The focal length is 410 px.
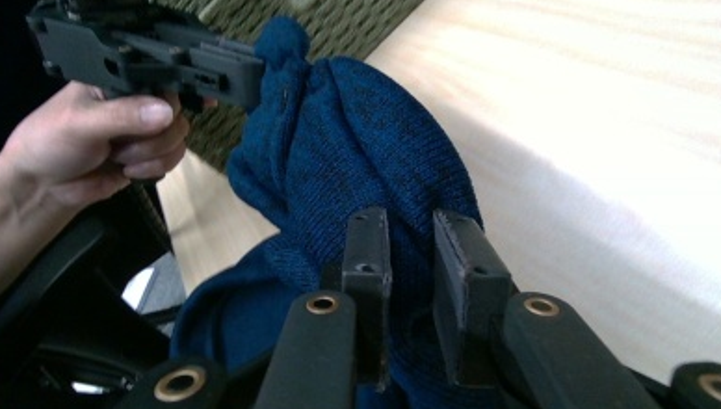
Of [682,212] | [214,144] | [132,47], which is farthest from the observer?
[214,144]

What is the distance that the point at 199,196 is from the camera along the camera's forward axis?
41.6cm

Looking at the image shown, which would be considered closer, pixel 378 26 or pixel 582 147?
pixel 582 147

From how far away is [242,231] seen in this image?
0.343m

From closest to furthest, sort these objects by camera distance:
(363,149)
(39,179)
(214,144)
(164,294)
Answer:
(363,149) < (39,179) < (214,144) < (164,294)

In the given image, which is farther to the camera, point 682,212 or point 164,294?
point 164,294

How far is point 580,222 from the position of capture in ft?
0.631

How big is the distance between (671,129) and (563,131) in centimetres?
4.9

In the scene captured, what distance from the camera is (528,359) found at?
58mm

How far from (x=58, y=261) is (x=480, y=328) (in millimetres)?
503

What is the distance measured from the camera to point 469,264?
3.01 inches

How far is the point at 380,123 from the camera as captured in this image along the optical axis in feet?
0.439

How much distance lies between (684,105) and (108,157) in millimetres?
331

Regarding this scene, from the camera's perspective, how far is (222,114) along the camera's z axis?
34.5 cm

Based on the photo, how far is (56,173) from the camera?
0.842ft

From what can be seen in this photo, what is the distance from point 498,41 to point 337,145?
8.33 inches

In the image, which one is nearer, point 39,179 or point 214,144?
point 39,179

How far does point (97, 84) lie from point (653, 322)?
28.3 cm

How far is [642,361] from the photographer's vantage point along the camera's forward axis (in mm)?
152

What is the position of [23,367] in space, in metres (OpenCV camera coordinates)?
(-0.361, 0.174, 0.434)

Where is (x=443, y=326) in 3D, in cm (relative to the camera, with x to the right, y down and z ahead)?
(1.8, 2.7, 8.9)

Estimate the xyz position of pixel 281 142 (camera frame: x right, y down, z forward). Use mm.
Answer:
(-32, -25, 163)
